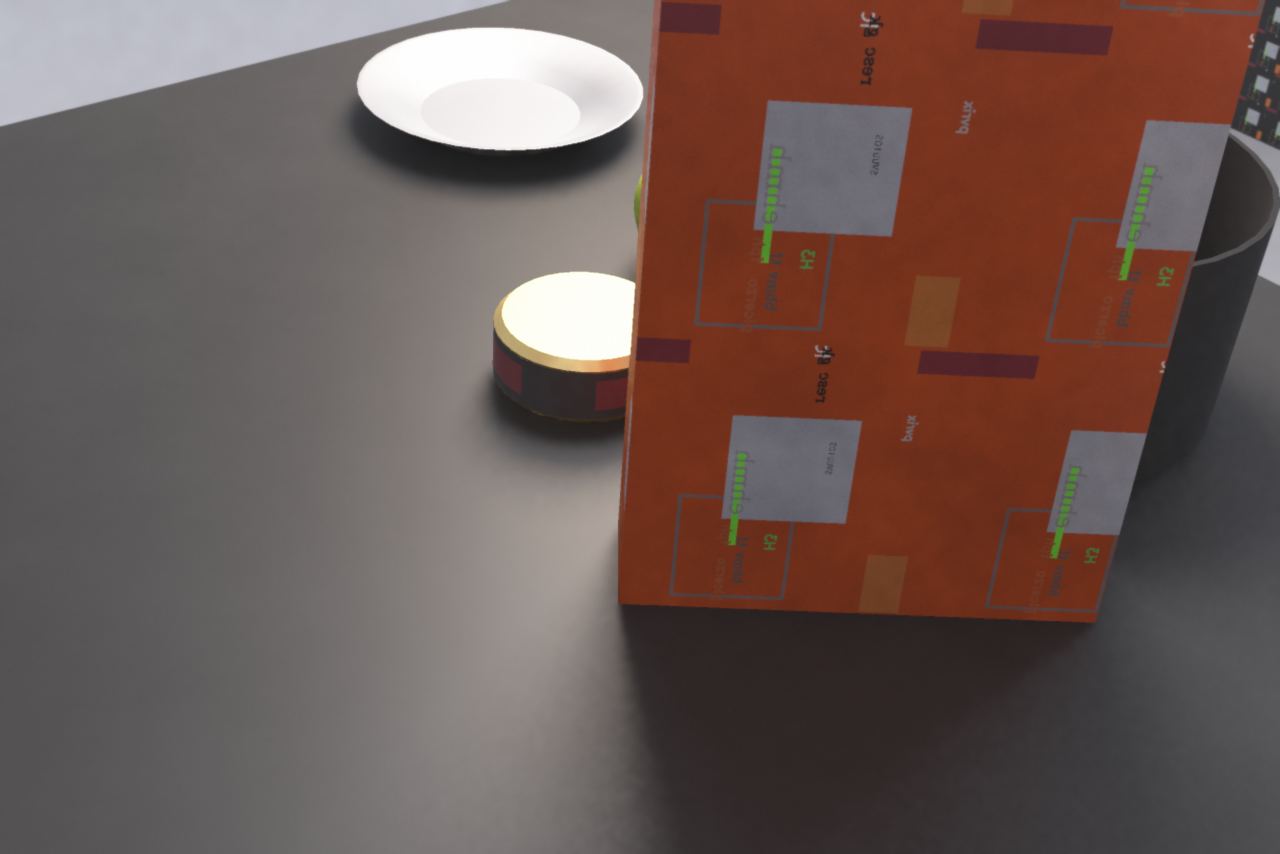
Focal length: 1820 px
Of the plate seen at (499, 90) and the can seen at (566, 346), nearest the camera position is the can.
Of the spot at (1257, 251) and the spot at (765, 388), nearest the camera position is the spot at (765, 388).
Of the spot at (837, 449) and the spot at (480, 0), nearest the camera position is the spot at (837, 449).
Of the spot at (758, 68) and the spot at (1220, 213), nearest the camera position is the spot at (758, 68).
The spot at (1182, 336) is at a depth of 78.1cm.
